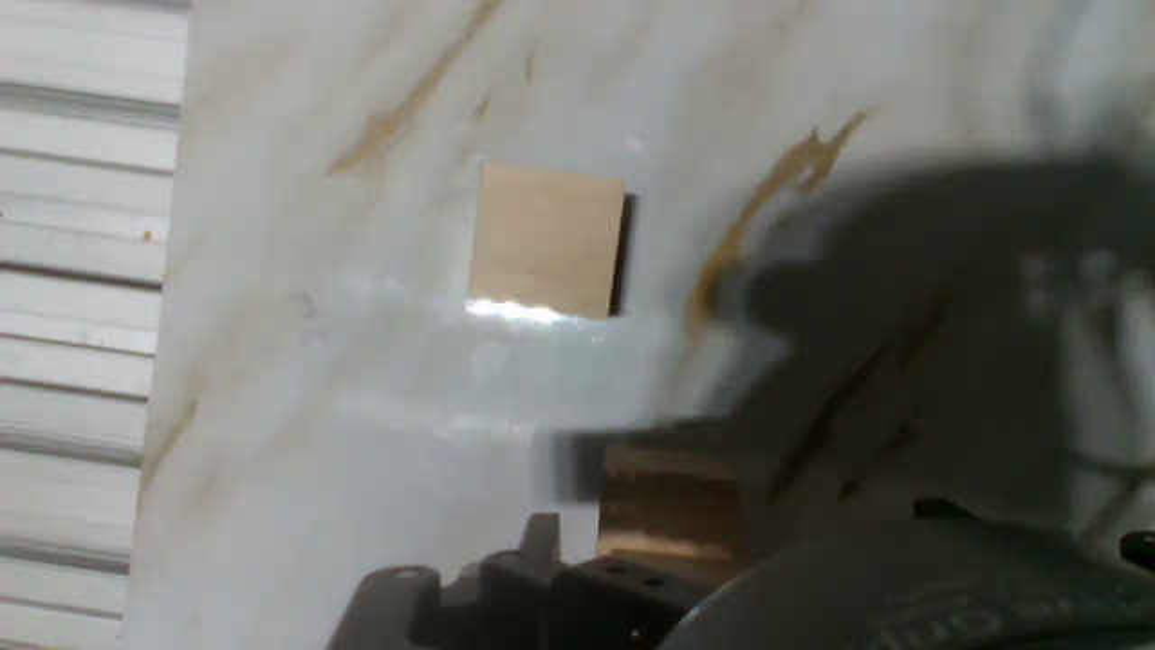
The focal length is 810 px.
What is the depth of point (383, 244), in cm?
33.1
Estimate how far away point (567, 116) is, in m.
0.328
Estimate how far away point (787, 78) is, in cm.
32.6
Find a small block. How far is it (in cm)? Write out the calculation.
Location: (547, 235)
Opposite edges: (476, 231), (616, 249)
Span in pixels = sqrt((616 - 476)^2 + (249 - 231)^2) = 141 px
Actual span: about 4.9 cm
Distance from the camera = focal length * actual span / span in pixels = 810 * 4.9 / 141 = 28.1 cm
